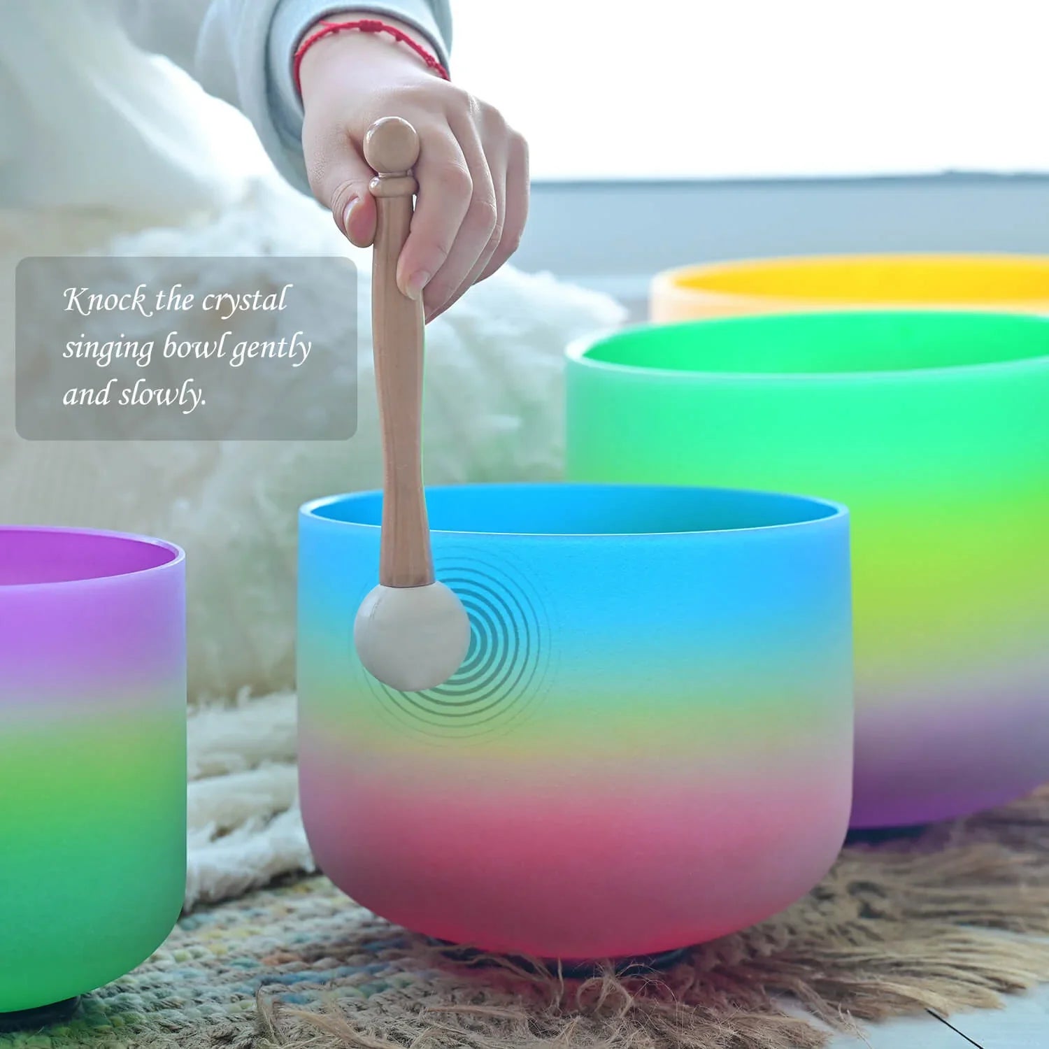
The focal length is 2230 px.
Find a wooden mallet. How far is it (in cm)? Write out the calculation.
Location: (408, 587)
Edge pixels: (387, 117), (412, 687)
Size in the image = sqrt((412 - 387)^2 + (687 - 117)^2) = 571 px
Physical size ≈ 19.4 cm
Distance = focal length * physical size / size in the image = 2230 * 19.4 / 571 = 75.8 cm
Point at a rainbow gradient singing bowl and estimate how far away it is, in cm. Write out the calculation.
Location: (587, 715)
Edge pixels: (302, 770), (847, 669)
Size in the image = sqrt((847 - 302)^2 + (770 - 669)^2) = 554 px
Physical size ≈ 20.1 cm
Distance = focal length * physical size / size in the image = 2230 * 20.1 / 554 = 80.9 cm
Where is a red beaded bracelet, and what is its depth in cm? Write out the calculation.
Location: (364, 29)
Edge pixels: (303, 41), (446, 70)
Size in the image = sqrt((446 - 303)^2 + (70 - 41)^2) = 146 px
Physical size ≈ 6.0 cm
Distance = focal length * physical size / size in the image = 2230 * 6.0 / 146 = 91.6 cm
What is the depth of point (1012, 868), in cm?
96.9
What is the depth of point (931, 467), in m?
0.935
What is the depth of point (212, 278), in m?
1.140
